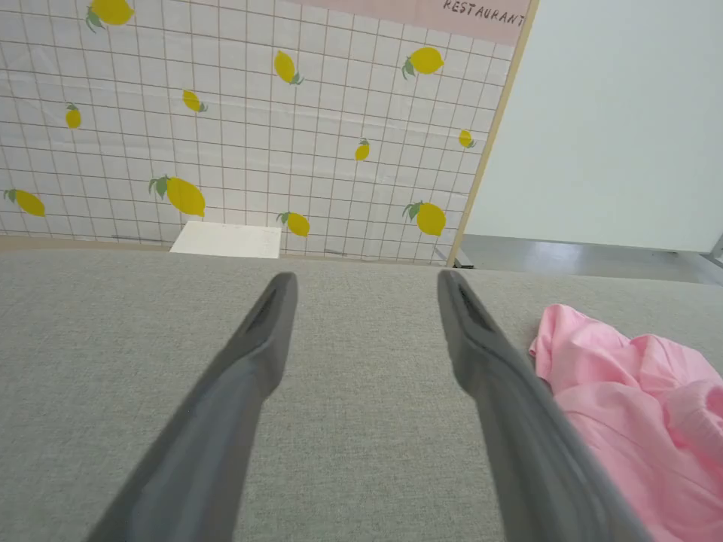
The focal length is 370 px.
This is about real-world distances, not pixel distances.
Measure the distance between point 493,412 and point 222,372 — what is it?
55mm

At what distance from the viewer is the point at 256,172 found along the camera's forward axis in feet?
2.683

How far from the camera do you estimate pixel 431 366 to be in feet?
0.960

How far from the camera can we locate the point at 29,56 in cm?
62.6

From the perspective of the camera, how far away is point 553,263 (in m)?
1.244

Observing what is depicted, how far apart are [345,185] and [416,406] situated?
68.1 centimetres

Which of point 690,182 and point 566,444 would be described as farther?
point 690,182

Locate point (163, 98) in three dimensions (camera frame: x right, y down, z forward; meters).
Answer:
(-0.396, -0.344, 0.705)

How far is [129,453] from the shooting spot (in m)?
0.202

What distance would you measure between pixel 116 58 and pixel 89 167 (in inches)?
9.49

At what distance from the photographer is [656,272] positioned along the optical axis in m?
1.326

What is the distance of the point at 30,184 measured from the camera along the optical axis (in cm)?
76.0

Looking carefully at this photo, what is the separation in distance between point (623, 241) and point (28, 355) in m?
1.580

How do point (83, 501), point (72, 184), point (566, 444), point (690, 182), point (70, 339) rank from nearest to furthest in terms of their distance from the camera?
point (566, 444) → point (83, 501) → point (70, 339) → point (72, 184) → point (690, 182)

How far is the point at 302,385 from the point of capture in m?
0.258

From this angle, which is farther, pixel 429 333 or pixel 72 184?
pixel 72 184

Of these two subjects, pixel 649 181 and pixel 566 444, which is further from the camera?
pixel 649 181

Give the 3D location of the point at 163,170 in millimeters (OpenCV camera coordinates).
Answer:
(-437, -222, 786)

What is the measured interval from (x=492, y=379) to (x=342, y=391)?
0.196m

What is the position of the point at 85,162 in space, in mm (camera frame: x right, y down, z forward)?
(-591, -232, 752)

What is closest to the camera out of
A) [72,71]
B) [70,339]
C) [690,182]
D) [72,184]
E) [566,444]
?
[566,444]

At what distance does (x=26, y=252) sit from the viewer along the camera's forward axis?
36.1 cm

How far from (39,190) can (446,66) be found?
3.033 ft
